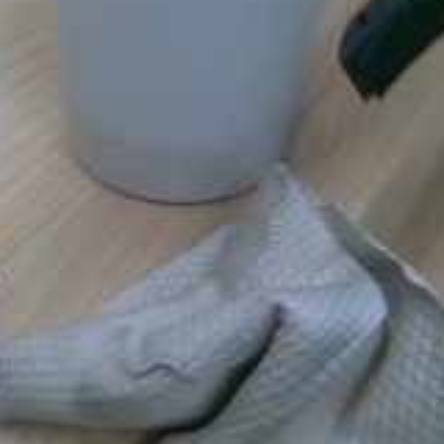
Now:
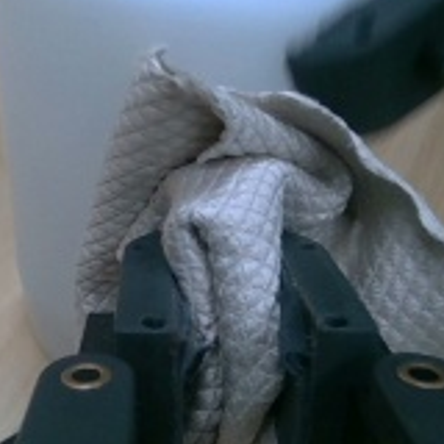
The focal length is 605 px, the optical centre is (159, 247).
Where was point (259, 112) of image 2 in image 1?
moved
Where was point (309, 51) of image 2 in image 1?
moved
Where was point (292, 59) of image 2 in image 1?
moved
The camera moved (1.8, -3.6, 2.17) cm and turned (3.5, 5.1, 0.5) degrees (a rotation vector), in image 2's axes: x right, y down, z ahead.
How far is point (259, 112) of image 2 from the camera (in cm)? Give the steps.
Same point in image 1: it moved, so can't triangulate
Depth ≈ 8.7 cm
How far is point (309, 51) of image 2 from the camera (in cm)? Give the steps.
Same point in image 1: it moved, so can't triangulate
Depth ≈ 9.5 cm
